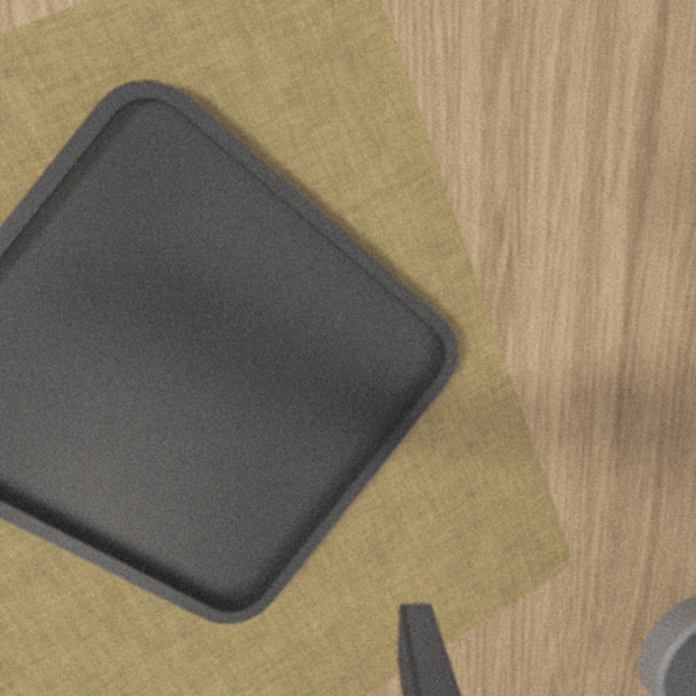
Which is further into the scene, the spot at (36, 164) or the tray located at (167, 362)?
the tray located at (167, 362)
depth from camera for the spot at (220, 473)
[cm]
~32.0 centimetres
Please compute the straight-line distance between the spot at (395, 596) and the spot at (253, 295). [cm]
~21.4 centimetres
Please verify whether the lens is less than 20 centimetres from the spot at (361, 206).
no
